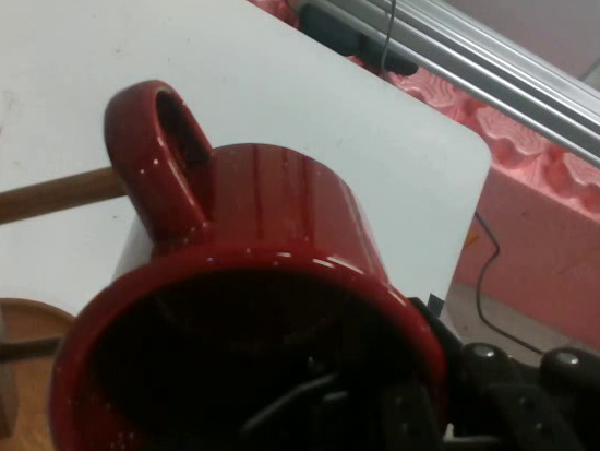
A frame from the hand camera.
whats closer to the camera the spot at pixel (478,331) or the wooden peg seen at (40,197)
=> The wooden peg seen at (40,197)
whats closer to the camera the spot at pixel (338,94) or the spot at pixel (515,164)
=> The spot at pixel (338,94)
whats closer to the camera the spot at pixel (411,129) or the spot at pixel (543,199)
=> The spot at pixel (411,129)
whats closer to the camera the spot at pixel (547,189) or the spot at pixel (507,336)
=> The spot at pixel (547,189)
